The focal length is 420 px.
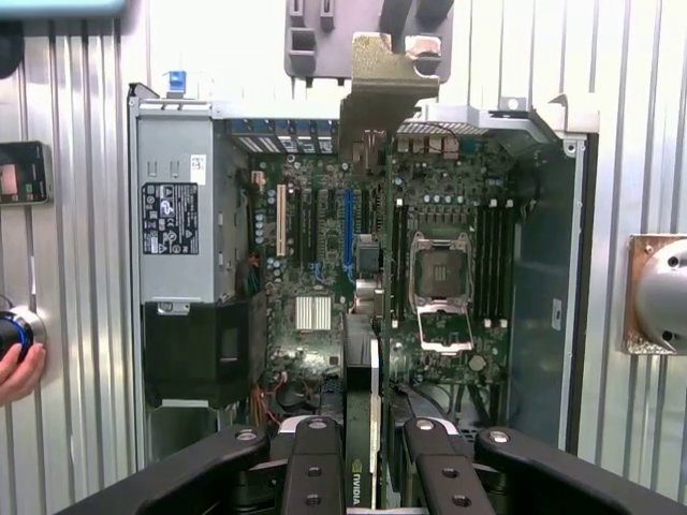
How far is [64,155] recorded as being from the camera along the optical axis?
21.06 inches

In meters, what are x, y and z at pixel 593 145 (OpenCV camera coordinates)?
(0.221, -0.104, 0.370)

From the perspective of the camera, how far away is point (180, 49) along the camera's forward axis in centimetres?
52.5

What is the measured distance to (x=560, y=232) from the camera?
40.6 cm

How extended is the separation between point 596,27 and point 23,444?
926mm

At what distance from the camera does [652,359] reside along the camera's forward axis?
1.857 feet

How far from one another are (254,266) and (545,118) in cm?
33.5

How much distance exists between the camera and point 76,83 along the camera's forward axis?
1.739 feet

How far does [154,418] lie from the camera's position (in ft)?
1.355

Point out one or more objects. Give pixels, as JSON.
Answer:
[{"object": "gpu", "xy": [356, 485]}]

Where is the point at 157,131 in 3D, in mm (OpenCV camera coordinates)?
(-163, -115, 368)

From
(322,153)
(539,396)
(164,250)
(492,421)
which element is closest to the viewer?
(164,250)

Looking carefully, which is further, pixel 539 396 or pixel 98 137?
pixel 98 137

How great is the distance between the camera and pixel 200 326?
38.2 cm

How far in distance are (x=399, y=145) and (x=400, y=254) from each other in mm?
131

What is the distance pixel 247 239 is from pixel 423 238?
0.216 meters

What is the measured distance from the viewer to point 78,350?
0.552 m

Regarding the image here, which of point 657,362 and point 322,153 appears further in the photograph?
point 657,362
